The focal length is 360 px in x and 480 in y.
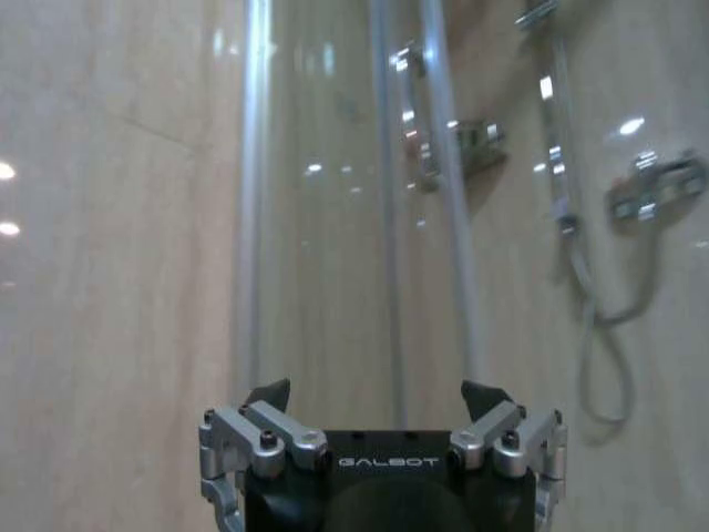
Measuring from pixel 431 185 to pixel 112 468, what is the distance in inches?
41.93

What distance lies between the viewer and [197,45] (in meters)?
0.77

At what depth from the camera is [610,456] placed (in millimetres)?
915

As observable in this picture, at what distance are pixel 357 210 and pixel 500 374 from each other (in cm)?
61.6

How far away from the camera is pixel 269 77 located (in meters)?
0.85

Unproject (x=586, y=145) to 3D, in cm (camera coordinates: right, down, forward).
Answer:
(67.7, -28.8, 106.0)

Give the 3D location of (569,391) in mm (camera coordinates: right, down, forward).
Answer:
(592, 247, 1000)

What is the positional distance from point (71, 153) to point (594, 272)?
1216 mm

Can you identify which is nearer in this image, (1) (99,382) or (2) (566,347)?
(1) (99,382)

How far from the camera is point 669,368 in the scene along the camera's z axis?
2.819 feet

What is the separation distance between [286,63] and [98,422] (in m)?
0.70

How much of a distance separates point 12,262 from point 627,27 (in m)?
1.45

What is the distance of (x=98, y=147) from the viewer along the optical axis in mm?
606

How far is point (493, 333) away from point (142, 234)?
1019 mm

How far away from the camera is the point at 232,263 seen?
2.370ft

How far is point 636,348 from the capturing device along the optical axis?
0.91 m

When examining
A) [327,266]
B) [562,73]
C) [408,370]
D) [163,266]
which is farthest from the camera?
[562,73]

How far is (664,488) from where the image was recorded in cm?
83.6

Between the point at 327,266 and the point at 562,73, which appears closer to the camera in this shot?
the point at 327,266

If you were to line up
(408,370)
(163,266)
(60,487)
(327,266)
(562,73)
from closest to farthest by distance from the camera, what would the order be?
1. (60,487)
2. (163,266)
3. (327,266)
4. (408,370)
5. (562,73)

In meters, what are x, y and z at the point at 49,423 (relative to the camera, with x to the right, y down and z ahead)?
(-0.436, 0.158, 0.500)

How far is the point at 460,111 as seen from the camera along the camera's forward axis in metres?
1.39

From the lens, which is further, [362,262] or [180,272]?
[362,262]
